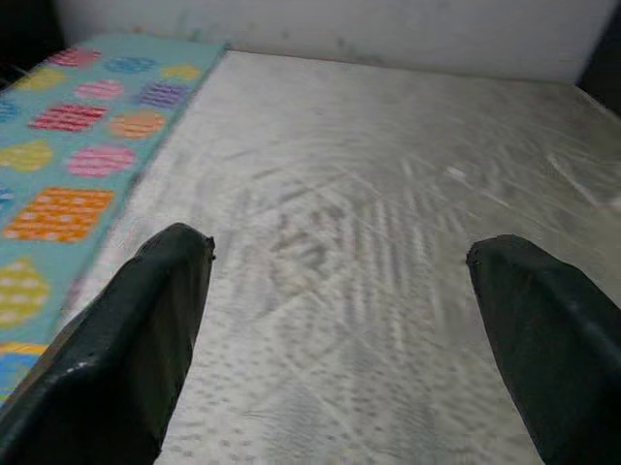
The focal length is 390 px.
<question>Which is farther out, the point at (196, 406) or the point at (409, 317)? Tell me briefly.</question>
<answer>The point at (409, 317) is further.</answer>
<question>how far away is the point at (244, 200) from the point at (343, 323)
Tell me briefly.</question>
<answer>~30.9 cm</answer>
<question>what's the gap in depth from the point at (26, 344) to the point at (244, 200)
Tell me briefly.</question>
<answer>Approximately 24.9 cm.</answer>
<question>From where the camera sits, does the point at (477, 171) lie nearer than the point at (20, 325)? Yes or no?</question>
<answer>No</answer>
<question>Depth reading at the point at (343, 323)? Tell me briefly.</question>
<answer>Roughly 54.1 cm from the viewpoint.</answer>
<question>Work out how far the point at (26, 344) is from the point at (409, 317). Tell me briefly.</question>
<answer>My estimate is 48.9 cm.</answer>
